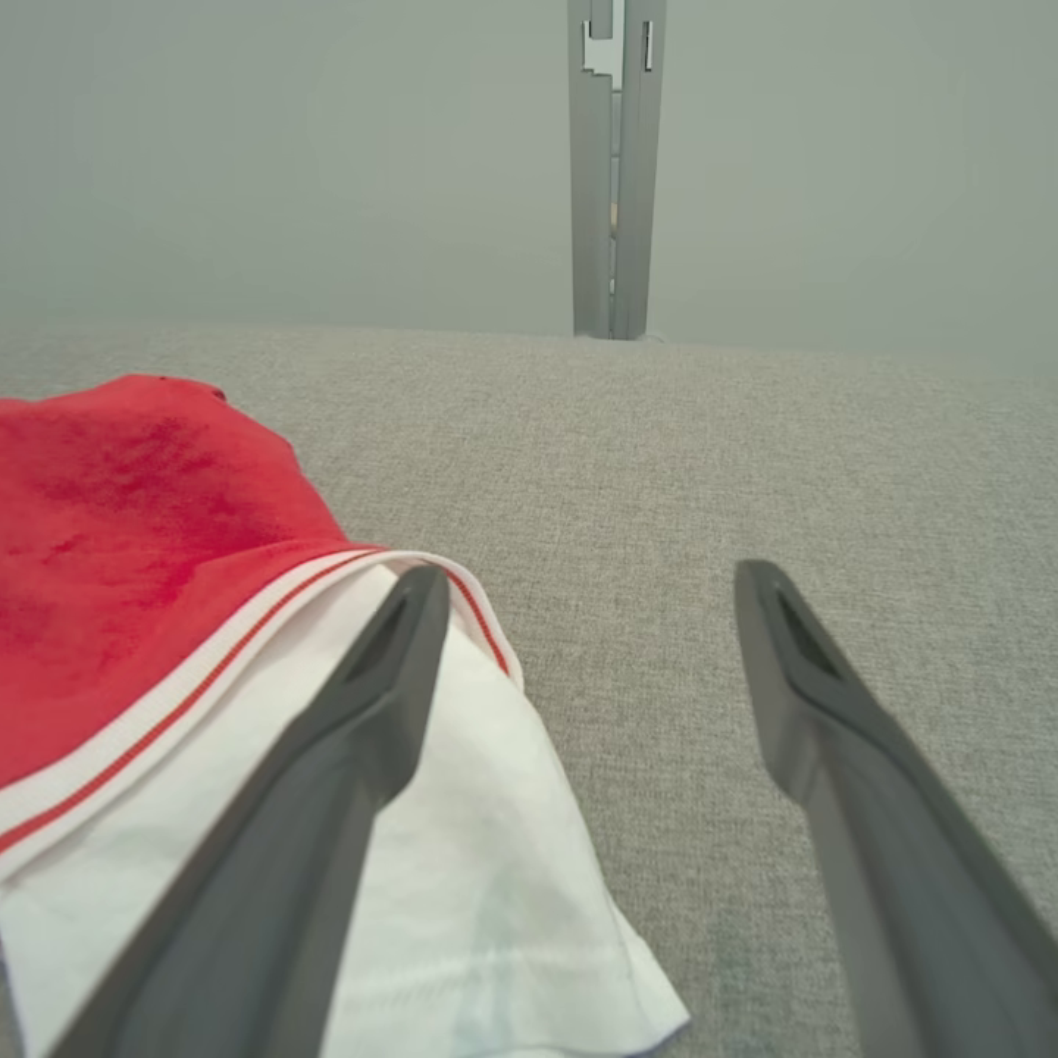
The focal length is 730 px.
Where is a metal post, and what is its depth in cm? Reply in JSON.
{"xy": [616, 162], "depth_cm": 63.9}
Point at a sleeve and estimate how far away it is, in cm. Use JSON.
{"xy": [447, 882], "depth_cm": 14.6}
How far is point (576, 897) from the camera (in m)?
0.14
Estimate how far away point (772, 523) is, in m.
0.26
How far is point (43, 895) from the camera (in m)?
0.13
